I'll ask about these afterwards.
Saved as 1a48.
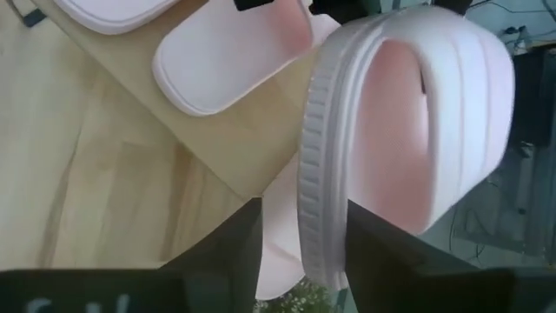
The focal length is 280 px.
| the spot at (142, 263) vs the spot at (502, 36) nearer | The spot at (142, 263) |
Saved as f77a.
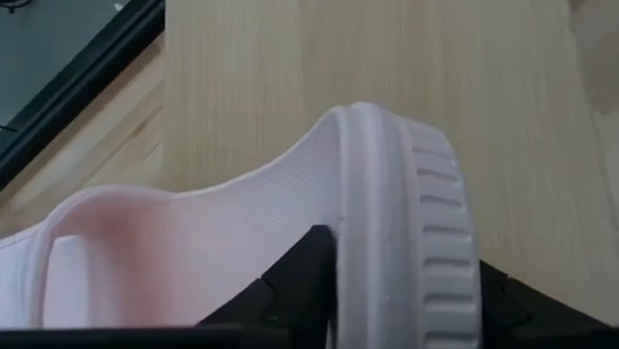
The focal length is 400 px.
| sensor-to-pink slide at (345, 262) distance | 8.0 cm |
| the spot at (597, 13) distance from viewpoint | 29.4 cm |
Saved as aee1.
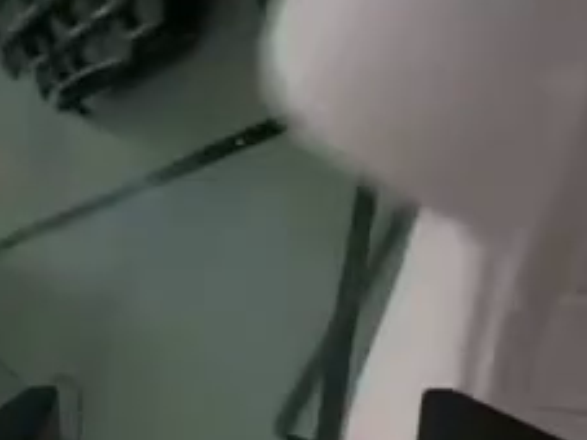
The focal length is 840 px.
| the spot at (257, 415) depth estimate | 195.4 cm |
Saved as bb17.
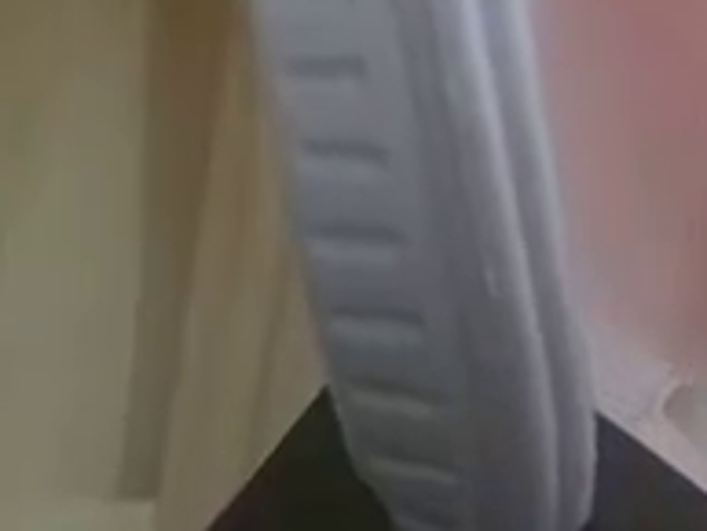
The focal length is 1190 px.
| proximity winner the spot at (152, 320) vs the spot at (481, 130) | The spot at (481, 130) |
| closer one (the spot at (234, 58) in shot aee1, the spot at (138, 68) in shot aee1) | The spot at (234, 58) in shot aee1 |
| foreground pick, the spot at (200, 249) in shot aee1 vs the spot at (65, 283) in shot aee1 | The spot at (200, 249) in shot aee1 |
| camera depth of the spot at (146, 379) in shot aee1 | 237.9 cm |
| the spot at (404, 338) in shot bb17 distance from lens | 8.0 cm |
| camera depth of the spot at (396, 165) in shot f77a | 8.7 cm |
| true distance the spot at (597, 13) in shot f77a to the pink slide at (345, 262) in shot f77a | 33.5 cm |
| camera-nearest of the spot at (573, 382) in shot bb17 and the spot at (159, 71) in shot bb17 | The spot at (573, 382) in shot bb17 |
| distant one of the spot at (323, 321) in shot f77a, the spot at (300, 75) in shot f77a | The spot at (300, 75) in shot f77a |
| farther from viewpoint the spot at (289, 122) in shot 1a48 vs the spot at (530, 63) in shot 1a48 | The spot at (530, 63) in shot 1a48 |
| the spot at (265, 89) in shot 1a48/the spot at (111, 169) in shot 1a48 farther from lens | The spot at (111, 169) in shot 1a48 |
